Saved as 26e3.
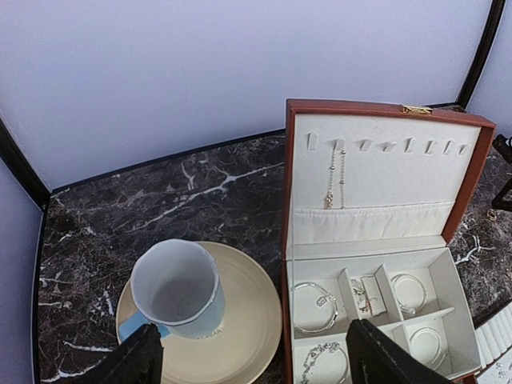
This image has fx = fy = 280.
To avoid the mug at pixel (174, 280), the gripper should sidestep right.
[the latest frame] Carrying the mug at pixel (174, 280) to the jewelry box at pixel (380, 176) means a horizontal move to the right in the frame.
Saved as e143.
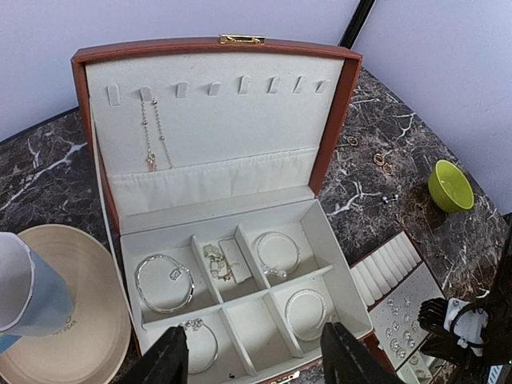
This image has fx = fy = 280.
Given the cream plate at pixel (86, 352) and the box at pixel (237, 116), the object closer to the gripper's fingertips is the box.
